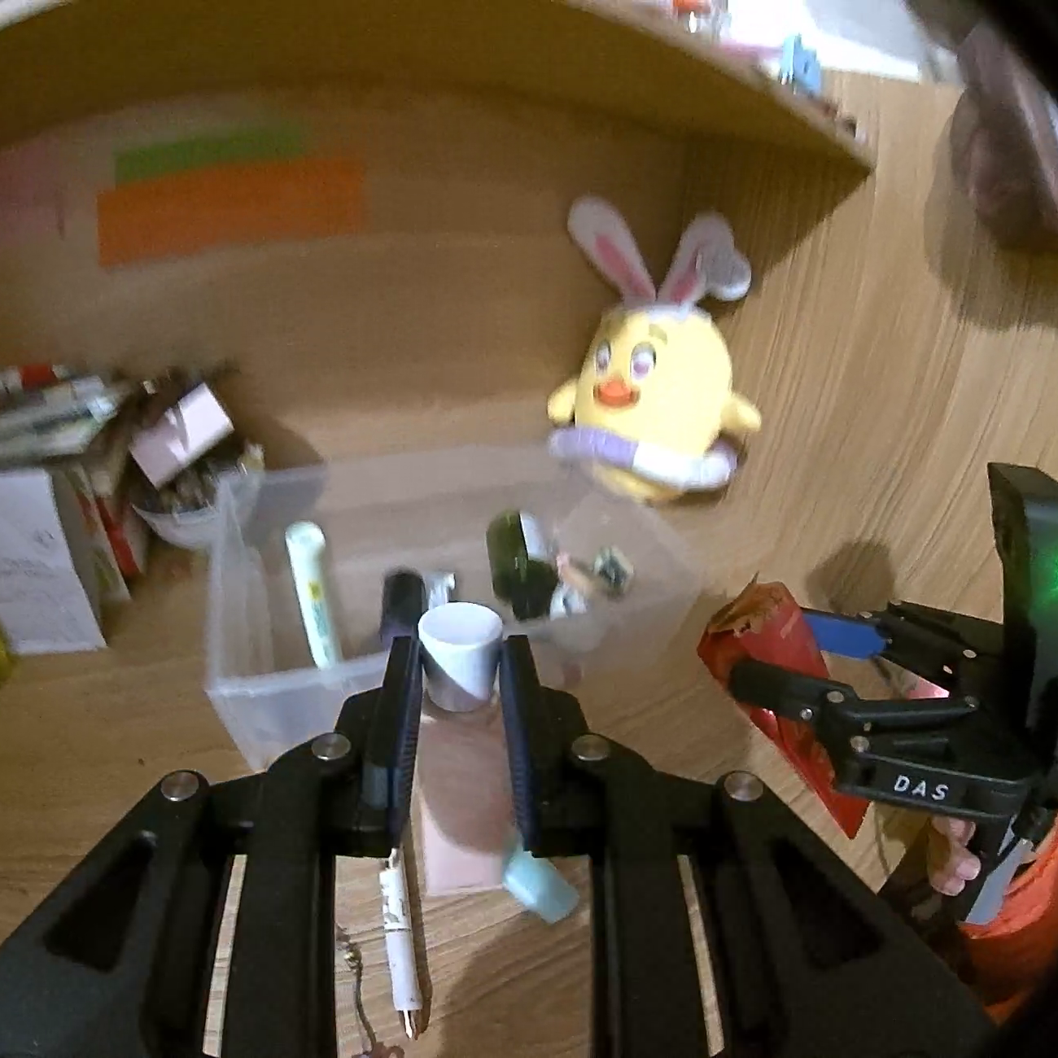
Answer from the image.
What distance is the small white cup at (461, 637) from the camera at?
A) 0.19 meters
B) 0.12 meters
-> B
How far apart, point to point, are the white pen at (397, 924) and the pale tube at (307, 545)?
A) 0.35 meters
B) 0.74 meters
C) 1.58 meters
D) 0.17 meters
-> D
Width across the small white cup at (461, 637), please.
A) 0.02 meters
B) 0.03 meters
-> A
